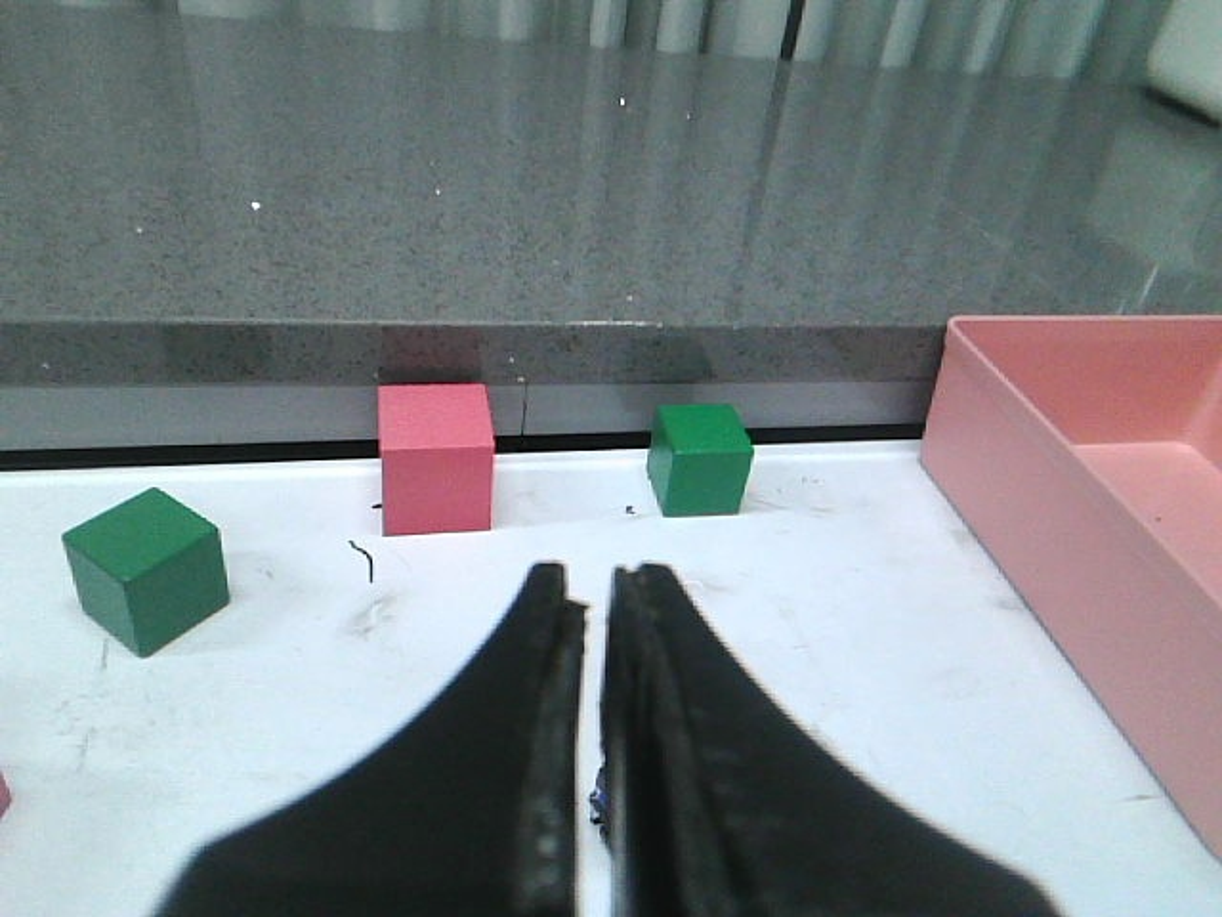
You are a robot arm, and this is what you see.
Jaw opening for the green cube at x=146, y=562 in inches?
2.8 inches
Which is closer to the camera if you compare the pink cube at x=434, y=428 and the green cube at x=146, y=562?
the green cube
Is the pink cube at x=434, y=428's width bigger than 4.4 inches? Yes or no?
no
